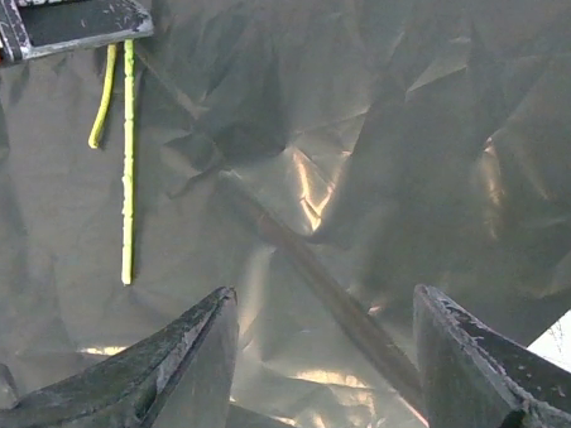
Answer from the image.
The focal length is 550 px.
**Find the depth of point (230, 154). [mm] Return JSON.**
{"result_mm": 318}

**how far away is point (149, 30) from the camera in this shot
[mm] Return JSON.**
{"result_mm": 325}

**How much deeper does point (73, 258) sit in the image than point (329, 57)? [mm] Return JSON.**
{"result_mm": 55}

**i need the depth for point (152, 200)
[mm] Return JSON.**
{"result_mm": 336}

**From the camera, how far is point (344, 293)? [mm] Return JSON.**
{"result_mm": 282}

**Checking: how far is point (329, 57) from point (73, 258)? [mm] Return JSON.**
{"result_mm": 201}

